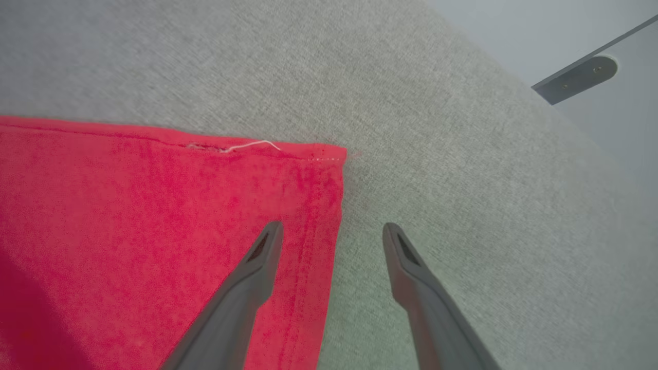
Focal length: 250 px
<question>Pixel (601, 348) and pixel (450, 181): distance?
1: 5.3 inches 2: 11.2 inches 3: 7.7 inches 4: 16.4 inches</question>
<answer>3</answer>
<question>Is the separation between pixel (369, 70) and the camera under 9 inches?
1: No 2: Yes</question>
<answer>2</answer>
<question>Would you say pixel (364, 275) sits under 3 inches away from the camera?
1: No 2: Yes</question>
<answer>1</answer>
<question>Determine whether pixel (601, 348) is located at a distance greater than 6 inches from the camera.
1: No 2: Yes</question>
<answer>2</answer>
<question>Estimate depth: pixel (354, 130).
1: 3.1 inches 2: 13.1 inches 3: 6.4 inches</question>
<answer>3</answer>
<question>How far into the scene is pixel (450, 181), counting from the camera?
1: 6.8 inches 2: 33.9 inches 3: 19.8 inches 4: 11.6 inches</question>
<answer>1</answer>
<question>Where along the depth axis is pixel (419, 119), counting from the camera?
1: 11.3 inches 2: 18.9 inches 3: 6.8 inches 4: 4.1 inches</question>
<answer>3</answer>
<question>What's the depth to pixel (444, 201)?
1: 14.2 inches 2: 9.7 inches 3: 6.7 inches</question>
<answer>3</answer>
